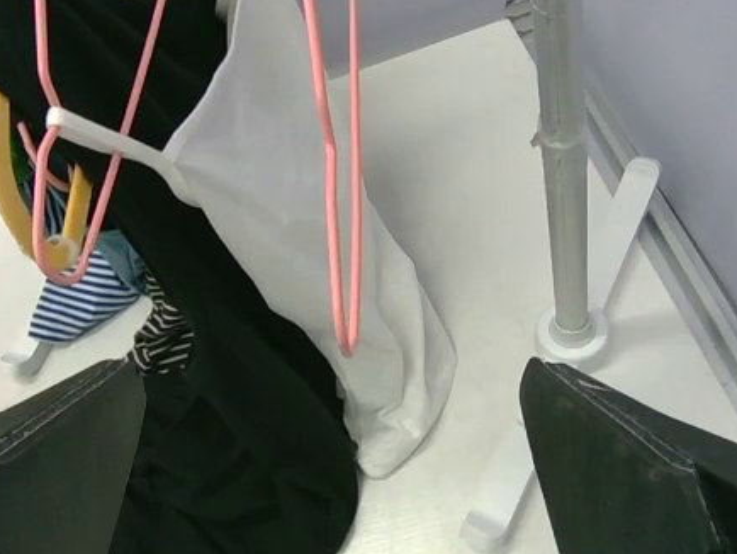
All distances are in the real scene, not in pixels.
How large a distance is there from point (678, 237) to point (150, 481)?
1.686ft

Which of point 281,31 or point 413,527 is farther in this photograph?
point 413,527

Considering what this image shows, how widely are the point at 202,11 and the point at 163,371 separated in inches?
12.79

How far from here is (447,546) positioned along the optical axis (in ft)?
1.67

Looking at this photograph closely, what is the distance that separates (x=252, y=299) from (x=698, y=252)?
42.2 centimetres

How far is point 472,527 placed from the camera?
1.624ft

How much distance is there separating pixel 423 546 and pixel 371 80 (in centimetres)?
51.4

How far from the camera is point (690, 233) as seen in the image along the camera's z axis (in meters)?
0.64

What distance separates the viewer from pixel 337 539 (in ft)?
1.69

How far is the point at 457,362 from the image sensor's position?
583mm

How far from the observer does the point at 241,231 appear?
0.38 meters

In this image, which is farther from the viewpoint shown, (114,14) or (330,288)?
(330,288)

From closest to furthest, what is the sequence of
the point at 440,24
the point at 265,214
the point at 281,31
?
1. the point at 265,214
2. the point at 281,31
3. the point at 440,24

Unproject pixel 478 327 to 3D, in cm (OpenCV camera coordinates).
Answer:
(9.6, 4.4, 59.6)

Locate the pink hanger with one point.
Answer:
[345, 332]

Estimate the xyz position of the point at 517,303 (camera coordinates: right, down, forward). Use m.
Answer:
(0.131, 0.023, 0.600)

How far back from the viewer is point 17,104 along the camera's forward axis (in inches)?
10.89

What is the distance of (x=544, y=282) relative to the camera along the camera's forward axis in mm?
605
